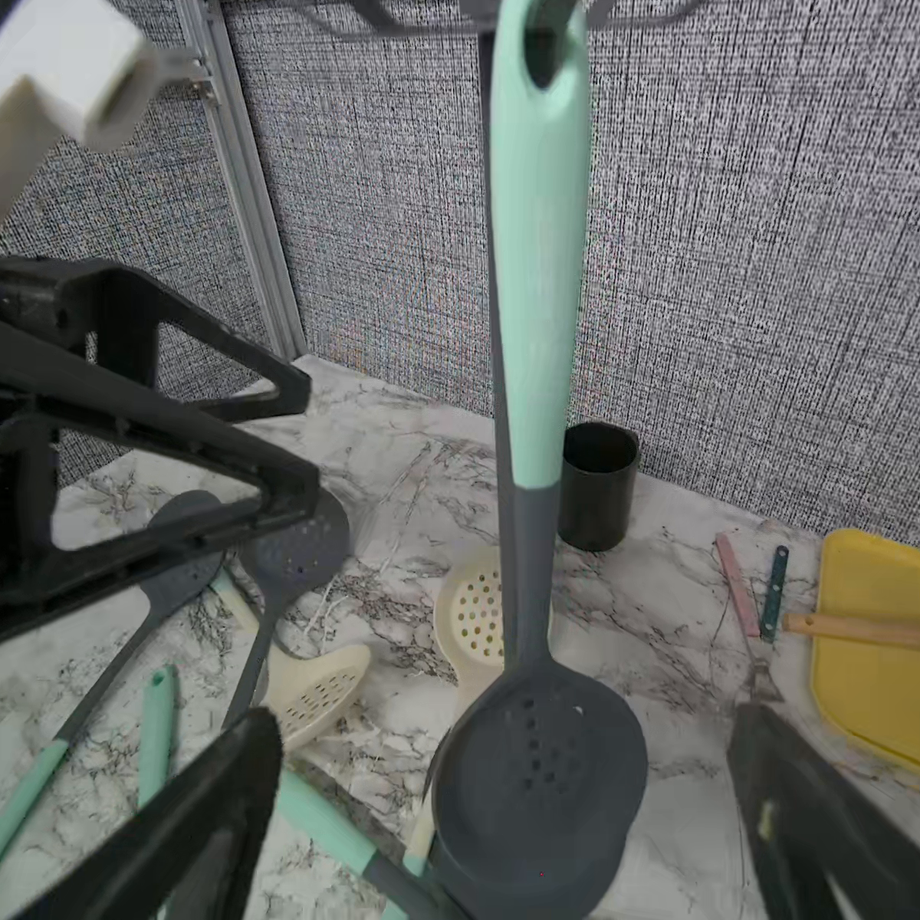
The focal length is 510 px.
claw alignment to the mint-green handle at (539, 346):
0.007 meters right and 0.050 meters up
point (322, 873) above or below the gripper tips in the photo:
below
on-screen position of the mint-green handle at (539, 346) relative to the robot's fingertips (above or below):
above
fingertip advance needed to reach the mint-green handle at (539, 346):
0.068 meters
